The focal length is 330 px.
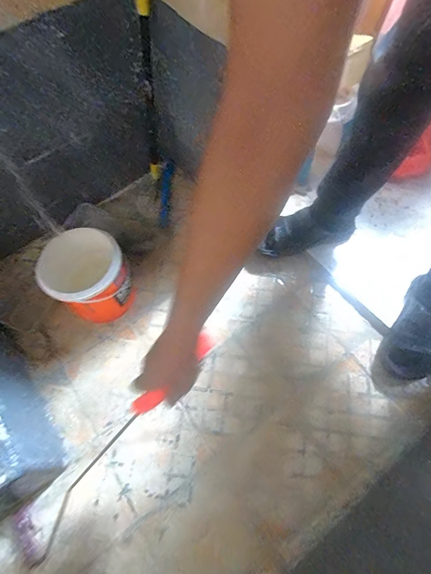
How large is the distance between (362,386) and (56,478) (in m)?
0.727

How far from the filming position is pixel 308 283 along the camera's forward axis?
2.977ft

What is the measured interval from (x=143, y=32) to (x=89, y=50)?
0.455ft

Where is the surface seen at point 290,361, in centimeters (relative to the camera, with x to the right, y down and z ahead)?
(18.9, 18.8, 84.1)

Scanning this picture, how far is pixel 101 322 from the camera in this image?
35.36 inches

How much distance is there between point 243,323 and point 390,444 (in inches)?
16.53

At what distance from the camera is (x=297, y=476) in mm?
726

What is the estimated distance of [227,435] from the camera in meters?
0.764

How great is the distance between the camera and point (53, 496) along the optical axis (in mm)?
725

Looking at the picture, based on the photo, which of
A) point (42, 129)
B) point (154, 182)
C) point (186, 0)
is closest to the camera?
point (186, 0)

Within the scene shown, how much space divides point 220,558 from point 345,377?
1.525 feet

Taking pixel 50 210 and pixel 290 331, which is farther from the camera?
pixel 50 210

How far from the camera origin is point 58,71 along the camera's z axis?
76.8cm

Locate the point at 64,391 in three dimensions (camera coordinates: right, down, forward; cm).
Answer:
(-37.3, 25.9, 82.1)

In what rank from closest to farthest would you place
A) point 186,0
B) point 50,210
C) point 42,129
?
1. point 186,0
2. point 42,129
3. point 50,210

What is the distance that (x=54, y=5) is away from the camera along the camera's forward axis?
669mm

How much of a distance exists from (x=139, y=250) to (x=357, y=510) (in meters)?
0.835

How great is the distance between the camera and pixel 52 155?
0.892 m

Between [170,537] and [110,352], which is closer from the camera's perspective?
[170,537]

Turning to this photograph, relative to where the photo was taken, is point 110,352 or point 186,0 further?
point 110,352

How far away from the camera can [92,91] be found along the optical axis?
84.1cm

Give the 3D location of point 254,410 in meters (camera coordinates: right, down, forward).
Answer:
(0.093, 0.294, 0.789)

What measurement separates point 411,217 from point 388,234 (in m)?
0.086
